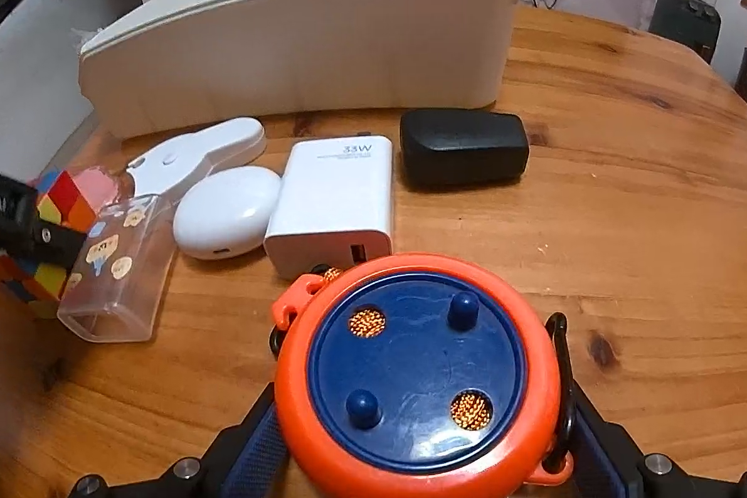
If a horizontal line sweeps down the photo from its top edge, which would it touch first, the white charger block at (332, 214) or the blue lid?
=> the white charger block
If the blue lid is ranked as more distant from the camera than the white charger block at (332, 214), is that ranking correct or wrong?
=> wrong
